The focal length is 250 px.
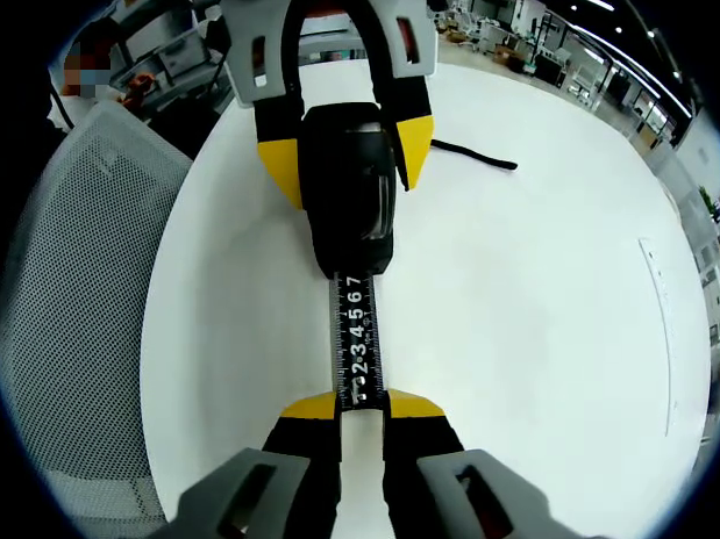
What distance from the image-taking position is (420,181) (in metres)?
0.186

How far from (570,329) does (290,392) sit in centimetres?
19.9

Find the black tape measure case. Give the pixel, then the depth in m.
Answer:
(351, 182), 0.102 m

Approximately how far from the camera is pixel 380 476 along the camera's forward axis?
10.1cm

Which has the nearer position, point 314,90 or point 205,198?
point 205,198

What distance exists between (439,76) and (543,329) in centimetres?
40.8

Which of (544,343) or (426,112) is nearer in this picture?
(426,112)

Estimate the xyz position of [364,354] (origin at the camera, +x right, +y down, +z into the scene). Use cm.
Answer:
(0.2, 4.4, 12.1)

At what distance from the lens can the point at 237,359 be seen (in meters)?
0.132

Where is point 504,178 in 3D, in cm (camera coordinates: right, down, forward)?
(13.4, -8.7, 19.0)

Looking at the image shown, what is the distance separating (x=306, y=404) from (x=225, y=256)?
126 millimetres

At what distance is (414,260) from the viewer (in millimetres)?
156

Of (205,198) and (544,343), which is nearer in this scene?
(544,343)

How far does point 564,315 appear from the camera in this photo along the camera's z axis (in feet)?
0.440

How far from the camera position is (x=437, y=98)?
25.8 centimetres

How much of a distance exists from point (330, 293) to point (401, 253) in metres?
0.053

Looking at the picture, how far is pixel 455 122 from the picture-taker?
0.754 ft

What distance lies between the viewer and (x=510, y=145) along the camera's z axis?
0.216 m
